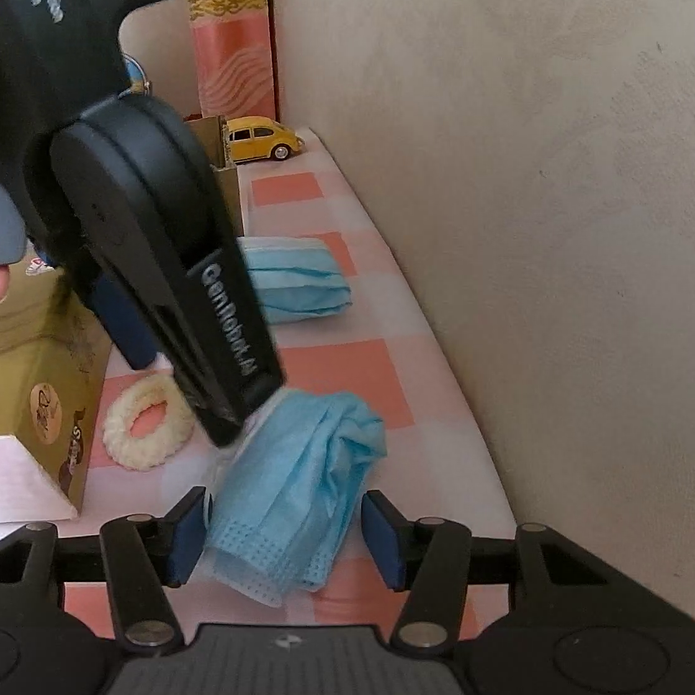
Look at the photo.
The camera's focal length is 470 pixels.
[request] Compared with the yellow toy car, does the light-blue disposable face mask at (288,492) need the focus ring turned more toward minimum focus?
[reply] Yes
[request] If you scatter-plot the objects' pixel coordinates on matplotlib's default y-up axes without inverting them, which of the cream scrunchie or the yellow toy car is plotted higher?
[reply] The cream scrunchie
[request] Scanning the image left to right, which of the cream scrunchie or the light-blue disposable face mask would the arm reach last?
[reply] The light-blue disposable face mask
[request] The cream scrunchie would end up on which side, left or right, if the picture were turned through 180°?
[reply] Right
